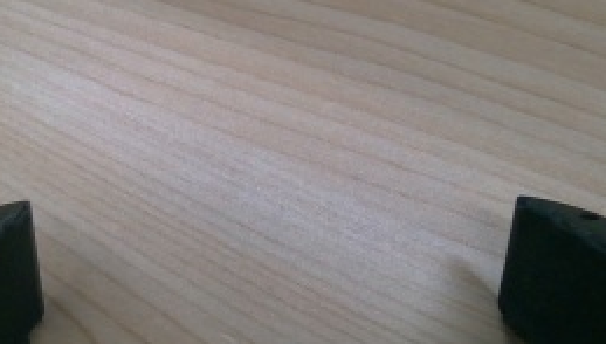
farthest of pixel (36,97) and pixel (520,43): pixel (520,43)
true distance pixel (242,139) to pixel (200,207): 0.8 inches
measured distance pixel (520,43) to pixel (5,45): 5.2 inches
